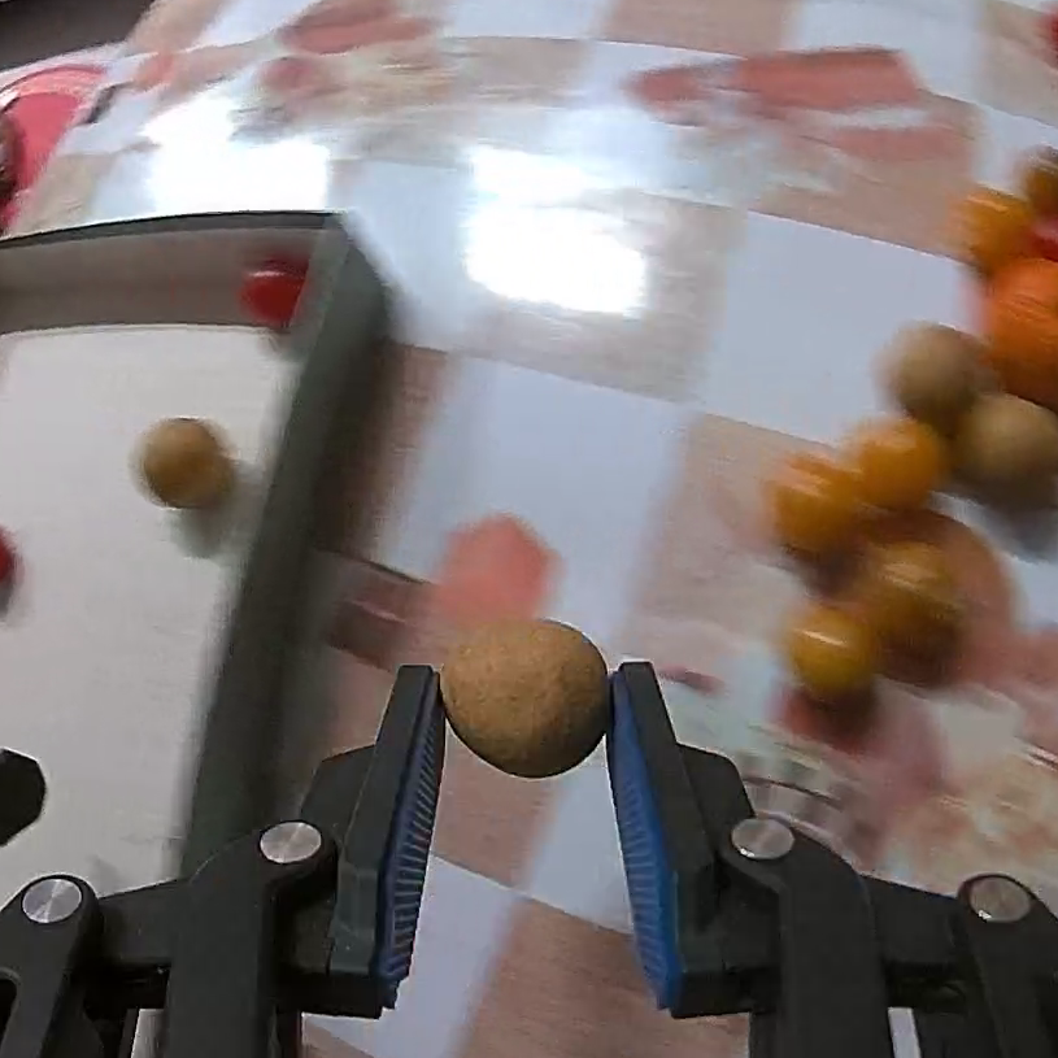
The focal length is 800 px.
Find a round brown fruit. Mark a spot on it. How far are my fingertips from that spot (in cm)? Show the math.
Where the fingertips would meet: pixel (527, 709), depth ≈ 12.9 cm
Round brown fruit: pixel (529, 691), depth ≈ 10.6 cm
Ahead = object depth − fingertip depth = 10.6 − 12.9 = -2.3 cm
Right of the fingertips ≈ 0.0 cm
Down from the fingertips ≈ -0.9 cm
Total distance = √(ahead² + right² + down²) = √((-2.3)² + 0.0² + (-0.9)²) = 2.5 cm
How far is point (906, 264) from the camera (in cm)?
19.4
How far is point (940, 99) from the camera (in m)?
0.205
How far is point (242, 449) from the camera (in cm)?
22.9
